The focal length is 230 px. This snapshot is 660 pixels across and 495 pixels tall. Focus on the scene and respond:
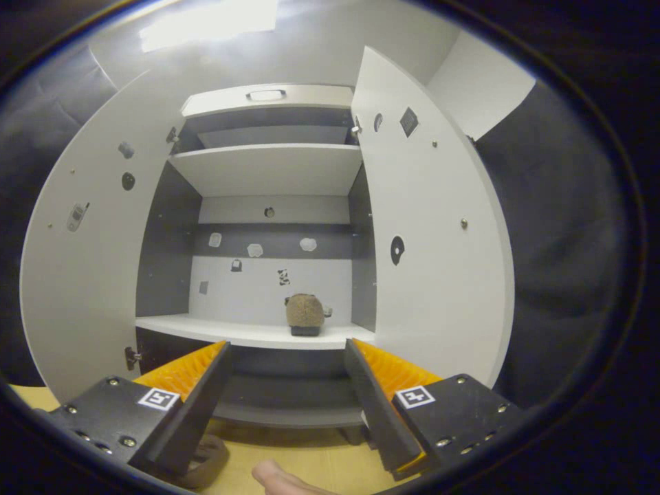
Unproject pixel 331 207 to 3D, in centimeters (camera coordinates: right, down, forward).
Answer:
(0.8, -14.8, 70.7)

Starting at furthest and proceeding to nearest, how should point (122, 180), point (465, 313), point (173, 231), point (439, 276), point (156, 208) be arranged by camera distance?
point (173, 231) → point (156, 208) → point (122, 180) → point (439, 276) → point (465, 313)

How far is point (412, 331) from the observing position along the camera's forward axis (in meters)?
0.227

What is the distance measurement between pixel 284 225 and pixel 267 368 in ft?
1.662

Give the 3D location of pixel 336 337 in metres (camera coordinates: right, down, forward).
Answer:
(0.018, 0.192, 0.389)

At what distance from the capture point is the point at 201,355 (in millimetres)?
103

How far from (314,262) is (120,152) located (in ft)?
1.934

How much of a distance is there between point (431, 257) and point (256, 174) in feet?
1.694

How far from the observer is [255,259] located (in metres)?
0.638

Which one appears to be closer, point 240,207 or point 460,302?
point 460,302

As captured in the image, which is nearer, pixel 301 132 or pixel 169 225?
pixel 169 225

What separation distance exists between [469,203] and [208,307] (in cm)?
69.4

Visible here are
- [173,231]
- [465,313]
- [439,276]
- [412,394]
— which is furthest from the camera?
[173,231]

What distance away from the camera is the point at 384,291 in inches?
13.02

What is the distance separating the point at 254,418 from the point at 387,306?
14.55 inches

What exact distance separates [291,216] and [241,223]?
0.540 ft

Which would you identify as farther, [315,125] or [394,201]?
[315,125]

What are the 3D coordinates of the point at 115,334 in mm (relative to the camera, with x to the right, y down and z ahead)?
(-371, 180, 222)

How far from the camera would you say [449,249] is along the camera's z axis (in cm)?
18.2

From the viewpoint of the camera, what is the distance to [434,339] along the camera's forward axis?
18.2cm

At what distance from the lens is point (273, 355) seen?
561mm

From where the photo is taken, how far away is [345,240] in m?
0.681

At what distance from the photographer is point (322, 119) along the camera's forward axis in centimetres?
53.2
